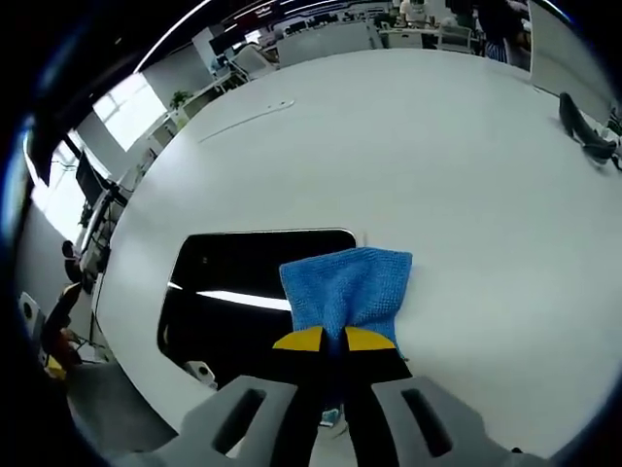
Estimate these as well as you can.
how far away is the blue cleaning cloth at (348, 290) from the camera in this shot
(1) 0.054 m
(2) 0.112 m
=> 2
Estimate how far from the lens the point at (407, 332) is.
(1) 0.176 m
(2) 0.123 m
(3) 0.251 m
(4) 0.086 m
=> 2
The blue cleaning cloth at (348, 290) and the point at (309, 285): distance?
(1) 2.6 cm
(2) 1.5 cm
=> 1
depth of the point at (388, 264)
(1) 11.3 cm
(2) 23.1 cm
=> 1
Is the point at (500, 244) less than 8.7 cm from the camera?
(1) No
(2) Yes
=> 1
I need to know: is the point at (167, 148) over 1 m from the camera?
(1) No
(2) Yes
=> 1
